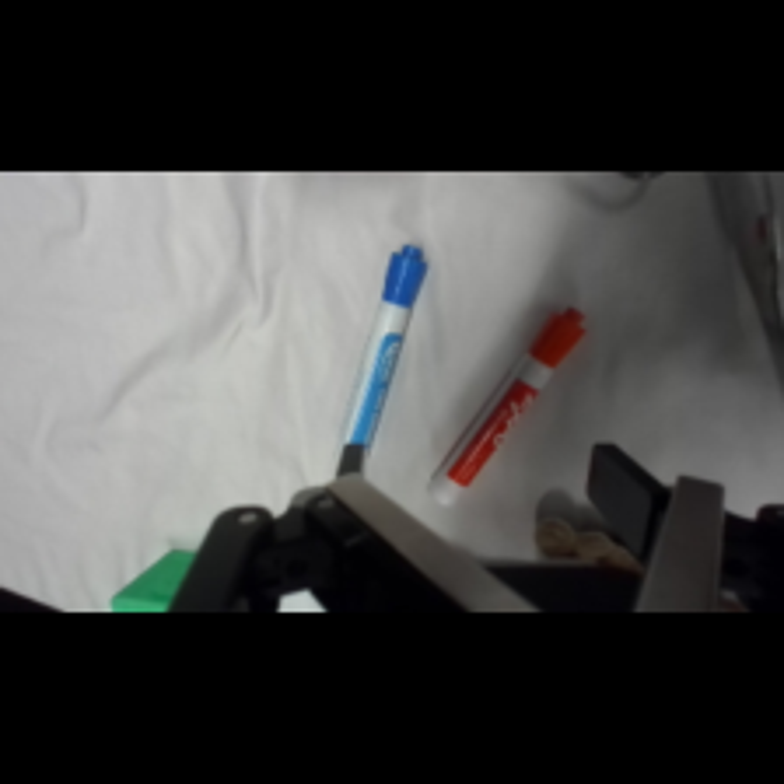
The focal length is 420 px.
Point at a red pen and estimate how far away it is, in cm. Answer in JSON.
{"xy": [561, 337], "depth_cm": 19.7}
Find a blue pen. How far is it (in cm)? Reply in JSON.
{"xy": [407, 274], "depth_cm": 21.3}
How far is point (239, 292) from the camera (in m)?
0.244
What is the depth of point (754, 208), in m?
0.181
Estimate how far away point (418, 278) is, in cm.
21.4
